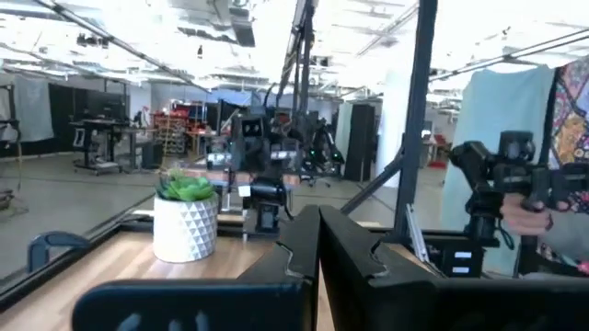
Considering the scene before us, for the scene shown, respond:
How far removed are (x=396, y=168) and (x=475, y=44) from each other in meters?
4.207

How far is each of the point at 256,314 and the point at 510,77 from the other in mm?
3074

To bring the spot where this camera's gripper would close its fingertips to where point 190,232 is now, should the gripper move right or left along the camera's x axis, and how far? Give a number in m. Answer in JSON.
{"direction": "left", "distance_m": 0.224}

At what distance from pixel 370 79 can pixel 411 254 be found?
480.0cm

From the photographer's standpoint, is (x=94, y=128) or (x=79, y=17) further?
(x=94, y=128)

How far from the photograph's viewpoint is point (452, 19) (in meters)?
3.449

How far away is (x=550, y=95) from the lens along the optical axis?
2223mm

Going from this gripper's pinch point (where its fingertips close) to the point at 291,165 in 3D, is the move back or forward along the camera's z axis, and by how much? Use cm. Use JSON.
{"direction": "forward", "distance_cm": 49.3}

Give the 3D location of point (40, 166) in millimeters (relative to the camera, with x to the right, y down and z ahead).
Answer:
(-4374, -18, 5030)

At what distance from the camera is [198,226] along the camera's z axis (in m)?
0.608

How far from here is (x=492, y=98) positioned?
8.374 feet

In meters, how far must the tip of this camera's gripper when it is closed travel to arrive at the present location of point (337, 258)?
0.030

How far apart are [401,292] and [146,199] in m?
4.482

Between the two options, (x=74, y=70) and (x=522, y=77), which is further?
(x=74, y=70)

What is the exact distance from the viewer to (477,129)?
2.688 m

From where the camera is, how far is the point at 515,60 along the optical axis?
4.032m

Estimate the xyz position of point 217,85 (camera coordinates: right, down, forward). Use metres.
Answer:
(-1.427, -1.504, 5.394)

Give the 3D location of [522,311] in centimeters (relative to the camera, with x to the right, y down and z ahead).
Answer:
(2.8, 1.8, 3.7)

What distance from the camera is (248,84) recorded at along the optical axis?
544.6 cm

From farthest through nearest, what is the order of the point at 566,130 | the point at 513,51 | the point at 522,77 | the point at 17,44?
the point at 17,44 > the point at 513,51 > the point at 522,77 > the point at 566,130

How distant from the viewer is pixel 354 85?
513.1 centimetres

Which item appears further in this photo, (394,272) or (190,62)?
(190,62)

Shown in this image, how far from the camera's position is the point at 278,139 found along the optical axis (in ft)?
2.023

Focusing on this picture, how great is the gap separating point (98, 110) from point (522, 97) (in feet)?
19.929

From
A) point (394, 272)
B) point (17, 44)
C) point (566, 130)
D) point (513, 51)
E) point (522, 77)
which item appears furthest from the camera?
point (17, 44)

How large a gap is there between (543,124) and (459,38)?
6.774ft

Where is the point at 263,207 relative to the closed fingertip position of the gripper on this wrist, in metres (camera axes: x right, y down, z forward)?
(-0.095, 0.083, 0.664)
